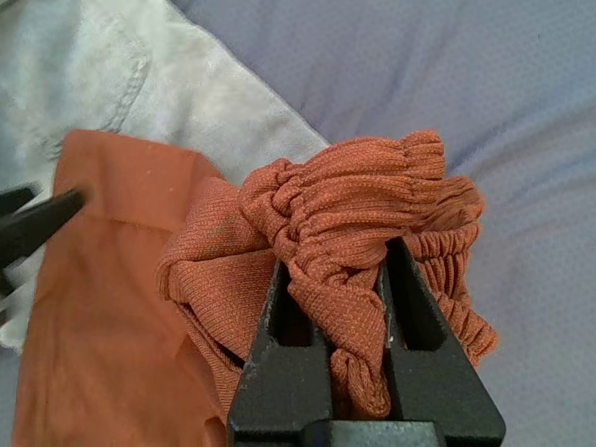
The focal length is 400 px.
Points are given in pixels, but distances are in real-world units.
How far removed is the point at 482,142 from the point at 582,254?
12.3cm

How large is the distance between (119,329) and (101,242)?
2.66 inches

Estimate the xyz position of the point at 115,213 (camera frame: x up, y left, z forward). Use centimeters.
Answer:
(0.8, 13.6, 30.1)

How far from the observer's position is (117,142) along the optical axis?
0.30 metres

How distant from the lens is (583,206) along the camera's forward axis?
32.7cm

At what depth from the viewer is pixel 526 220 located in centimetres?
33.3

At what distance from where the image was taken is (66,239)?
30.7 cm

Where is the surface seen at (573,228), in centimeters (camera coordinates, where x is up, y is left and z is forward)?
(-0.4, -23.0, 32.8)

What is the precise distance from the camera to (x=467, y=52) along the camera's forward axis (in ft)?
1.13

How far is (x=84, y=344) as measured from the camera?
30.8 centimetres

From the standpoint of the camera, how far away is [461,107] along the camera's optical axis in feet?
1.13

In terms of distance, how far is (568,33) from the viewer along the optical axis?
0.33 m

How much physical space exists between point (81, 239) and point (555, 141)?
390 mm

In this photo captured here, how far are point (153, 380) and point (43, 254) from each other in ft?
0.42
